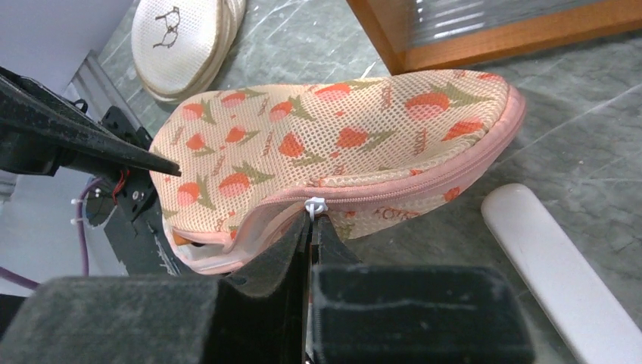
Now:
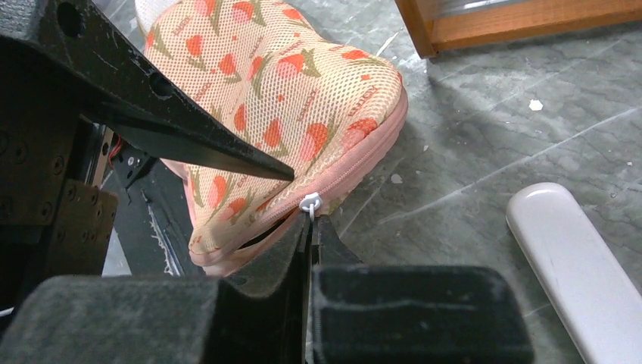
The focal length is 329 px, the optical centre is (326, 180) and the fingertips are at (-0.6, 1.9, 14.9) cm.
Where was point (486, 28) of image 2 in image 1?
[450, 55]
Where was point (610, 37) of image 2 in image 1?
[554, 57]
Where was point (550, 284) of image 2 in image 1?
[523, 271]
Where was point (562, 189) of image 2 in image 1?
[525, 188]
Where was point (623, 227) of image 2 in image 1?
[581, 217]
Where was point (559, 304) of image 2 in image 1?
[536, 290]
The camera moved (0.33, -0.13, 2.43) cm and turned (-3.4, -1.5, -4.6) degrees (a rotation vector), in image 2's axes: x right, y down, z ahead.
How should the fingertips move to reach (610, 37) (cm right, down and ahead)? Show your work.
Same point in image 1: (554, 57)
Lens distortion: small
Without the rotation = (554, 57) rotated by (3.4, 1.5, 4.6) degrees = (583, 52)
Parallax in x = 583 - 610 = -27 px
Pixels from centre = 583 - 326 = 257 px
Depth = (focal length * move right - pixels from centre * move ahead) / parallax = (329 * 0.33 - 257 * 2.43) / (-27) = (108.57 - 624.51) / (-27) = -515.94 / (-27) = 19.1 cm
Right of the camera: about 16.7 cm
Down from the camera: about -8.4 cm
From the fingertips = (right, down, depth) - fingertips = (16.7, -8.4, 19.1) - (-0.6, 1.9, 14.9) = (17.3, -10.3, 4.2) cm
Would the fingertips close on that exact spot? no
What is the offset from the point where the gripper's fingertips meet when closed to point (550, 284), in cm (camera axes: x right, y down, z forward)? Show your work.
Same point in image 1: (523, 271)
Lens distortion: small
Without the rotation = (523, 271) rotated by (3.4, 1.5, 4.6) degrees = (524, 267)
Parallax in x = 524 - 550 = -26 px
Pixels from centre = 524 - 326 = 198 px
Depth = (focal length * move right - pixels from centre * move ahead) / parallax = (329 * 0.33 - 198 * 2.43) / (-26) = (108.57 - 481.14) / (-26) = -372.57 / (-26) = 14.3 cm
Right of the camera = (x - centre x) * depth / focal length = (550 - 326) * 14.3 / 329 = 9.7 cm
Down from the camera = (y - centre y) * depth / focal length = (284 - 180) * 14.3 / 329 = 4.5 cm
From the fingertips = (right, down, depth) - fingertips = (9.7, 4.5, 14.3) - (-0.6, 1.9, 14.9) = (10.3, 2.6, -0.6) cm
Would the fingertips close on that exact spot? no
